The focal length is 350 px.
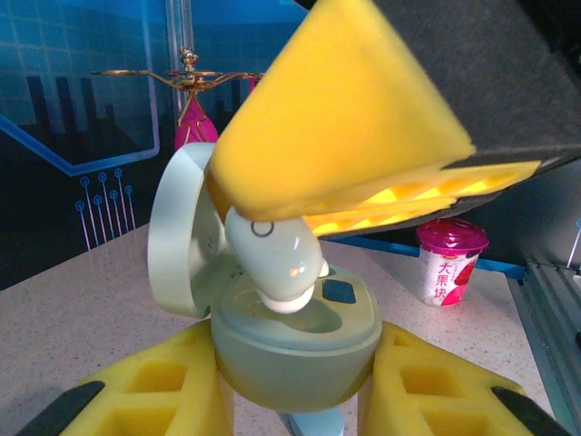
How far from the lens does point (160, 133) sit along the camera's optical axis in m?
0.770

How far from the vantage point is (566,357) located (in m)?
0.421

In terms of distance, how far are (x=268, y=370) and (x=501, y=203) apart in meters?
0.677

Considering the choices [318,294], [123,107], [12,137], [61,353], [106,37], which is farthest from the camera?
[123,107]

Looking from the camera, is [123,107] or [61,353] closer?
[61,353]

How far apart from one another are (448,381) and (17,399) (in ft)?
1.409

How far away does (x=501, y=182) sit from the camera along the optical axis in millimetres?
71

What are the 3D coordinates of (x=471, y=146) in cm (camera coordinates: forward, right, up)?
(4.8, 2.5, 1.0)

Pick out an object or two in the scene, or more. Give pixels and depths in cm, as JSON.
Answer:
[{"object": "pale green charging case", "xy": [300, 341], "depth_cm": 6.5}, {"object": "lid", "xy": [177, 236], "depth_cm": 6.5}]

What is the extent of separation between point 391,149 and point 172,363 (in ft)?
0.183

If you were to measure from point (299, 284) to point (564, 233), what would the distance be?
2.340 ft

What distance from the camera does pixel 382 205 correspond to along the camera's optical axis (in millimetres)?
69

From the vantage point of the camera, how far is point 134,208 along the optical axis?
73.3cm

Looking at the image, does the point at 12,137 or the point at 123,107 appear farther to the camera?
the point at 123,107

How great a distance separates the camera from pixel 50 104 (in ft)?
1.782

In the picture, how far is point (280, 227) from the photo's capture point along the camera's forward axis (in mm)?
61

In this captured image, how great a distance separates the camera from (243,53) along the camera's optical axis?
0.724 m

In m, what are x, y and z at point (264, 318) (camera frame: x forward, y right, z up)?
(0.071, -0.005, -0.020)
